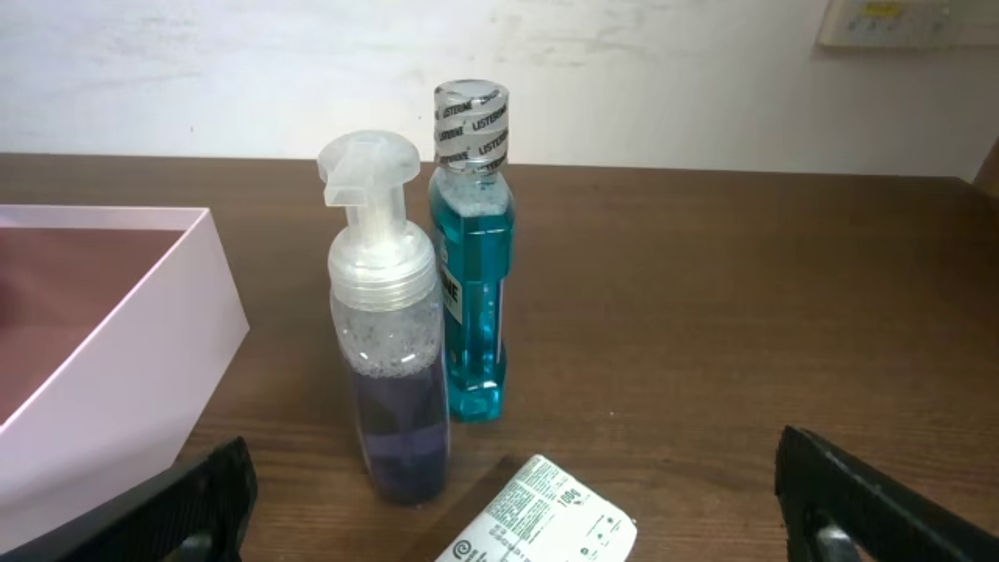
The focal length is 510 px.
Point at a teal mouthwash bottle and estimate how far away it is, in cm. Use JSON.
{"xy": [470, 189], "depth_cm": 21.4}
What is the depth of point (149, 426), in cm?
24.7
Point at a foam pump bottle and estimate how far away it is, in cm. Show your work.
Pixel: (383, 272)
Endpoints: (334, 322), (441, 312)
Span in pixels = sqrt((441 - 334)**2 + (322 - 312)**2) = 107 px
True span ~ 4.1 cm
Distance from the camera = focal length * true span / span in pixels = 510 * 4.1 / 107 = 19.5 cm
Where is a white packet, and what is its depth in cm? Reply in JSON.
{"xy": [547, 522], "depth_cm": 20.7}
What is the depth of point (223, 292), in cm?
31.3
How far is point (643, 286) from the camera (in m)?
0.403
